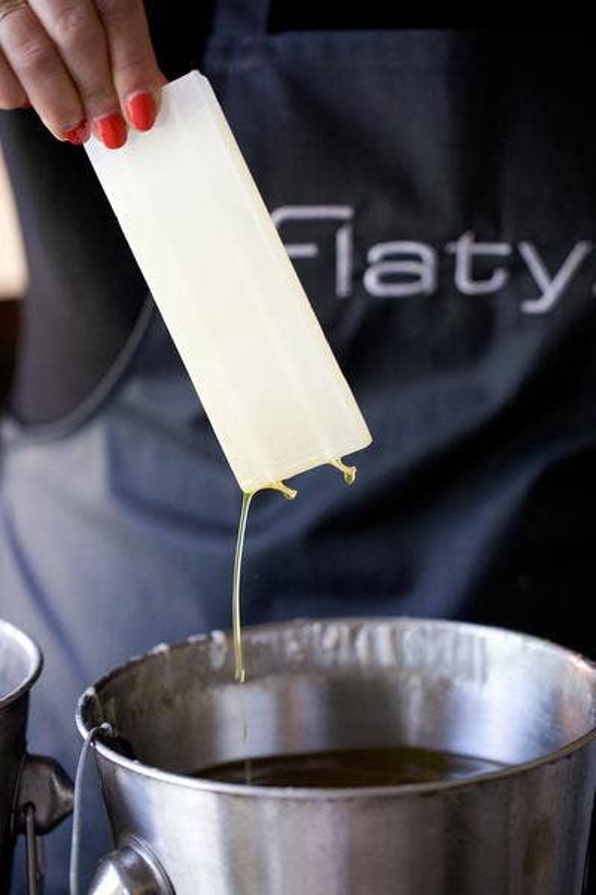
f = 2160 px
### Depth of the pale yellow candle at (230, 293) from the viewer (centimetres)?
About 91.1 cm.

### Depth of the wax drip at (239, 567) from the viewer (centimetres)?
About 100.3 cm.

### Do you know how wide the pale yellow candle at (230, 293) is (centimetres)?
About 5.8 cm.

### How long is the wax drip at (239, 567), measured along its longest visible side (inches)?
About 3.4 in.

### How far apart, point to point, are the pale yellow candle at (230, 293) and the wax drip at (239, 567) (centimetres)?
About 15.2 cm.

